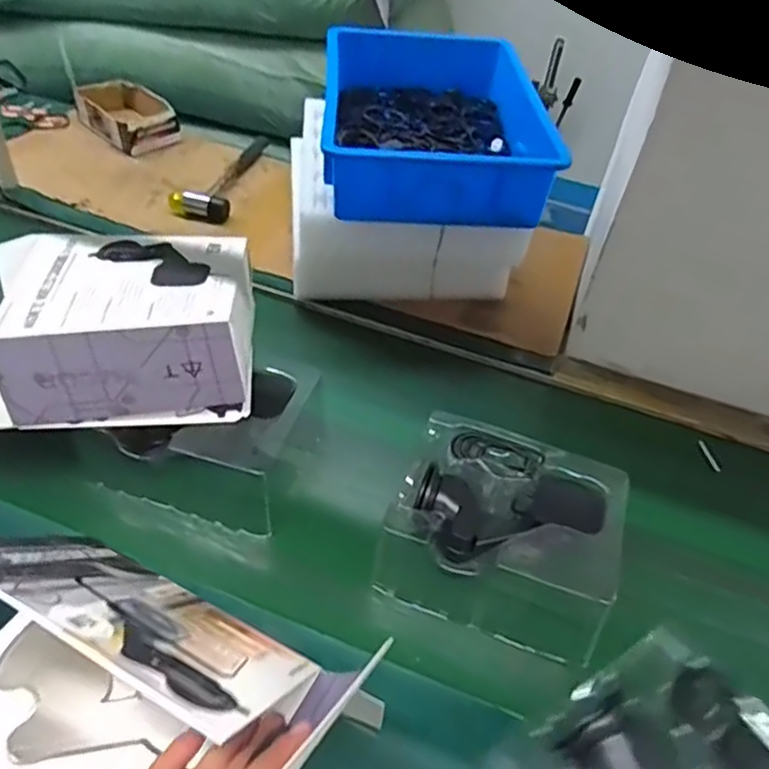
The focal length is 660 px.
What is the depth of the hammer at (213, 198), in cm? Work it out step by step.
Opposite edges: (169, 206), (269, 142)
Actual size across the line of sight ≈ 19.1 cm
Size in the image = √((269 − 169)² + (206 − 142)²) = 119 px
Distance from the camera = focal length × actual size / size in the image = 660 × 19.1 / 119 = 105.9 cm
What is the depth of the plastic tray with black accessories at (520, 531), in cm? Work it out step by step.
Opposite edges: (389, 504), (619, 583)
Actual size across the line of sight ≈ 21.8 cm
Size in the image = √((619 − 389)² + (583 − 504)²) = 243 px
Distance from the camera = focal length × actual size / size in the image = 660 × 21.8 / 243 = 59.2 cm
